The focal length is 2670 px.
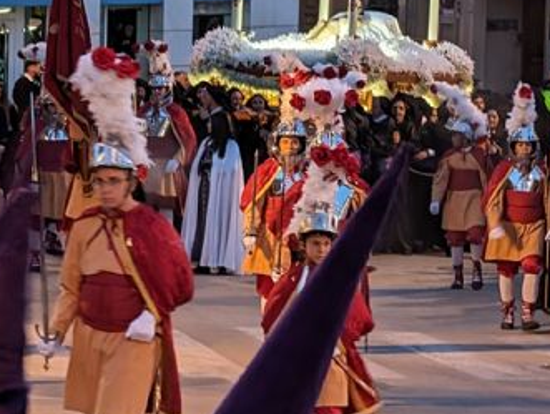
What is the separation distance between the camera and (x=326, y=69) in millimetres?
20401

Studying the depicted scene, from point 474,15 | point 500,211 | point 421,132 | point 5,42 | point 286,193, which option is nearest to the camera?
point 286,193

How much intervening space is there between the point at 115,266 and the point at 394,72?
576 inches

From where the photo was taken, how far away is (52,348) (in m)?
13.3

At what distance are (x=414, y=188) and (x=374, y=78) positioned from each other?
2.00m

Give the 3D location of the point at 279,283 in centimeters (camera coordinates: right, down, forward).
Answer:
(3, 40, 1396)

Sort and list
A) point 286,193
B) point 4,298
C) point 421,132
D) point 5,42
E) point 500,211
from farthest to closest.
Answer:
point 5,42 > point 421,132 > point 500,211 > point 286,193 > point 4,298

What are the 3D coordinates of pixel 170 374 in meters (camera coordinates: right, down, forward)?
(-0.51, 0.81, 12.93)

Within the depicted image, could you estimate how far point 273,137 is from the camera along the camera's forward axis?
18065 mm

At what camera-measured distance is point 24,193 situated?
5.24 meters

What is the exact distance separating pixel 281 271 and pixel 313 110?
6.65 ft

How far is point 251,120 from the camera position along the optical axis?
24611 millimetres

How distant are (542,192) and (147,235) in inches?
328

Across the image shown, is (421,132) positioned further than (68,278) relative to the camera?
Yes

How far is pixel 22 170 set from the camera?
18.6 ft

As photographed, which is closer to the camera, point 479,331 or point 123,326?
point 123,326

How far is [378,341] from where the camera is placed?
19.9 metres

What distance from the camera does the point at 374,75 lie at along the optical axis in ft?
88.9

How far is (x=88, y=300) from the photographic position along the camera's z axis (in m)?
12.8

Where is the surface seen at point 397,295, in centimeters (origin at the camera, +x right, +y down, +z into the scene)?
(104, 74, 2256)

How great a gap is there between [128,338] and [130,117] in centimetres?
110

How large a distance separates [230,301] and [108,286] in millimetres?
8954

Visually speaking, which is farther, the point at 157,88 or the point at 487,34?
the point at 487,34
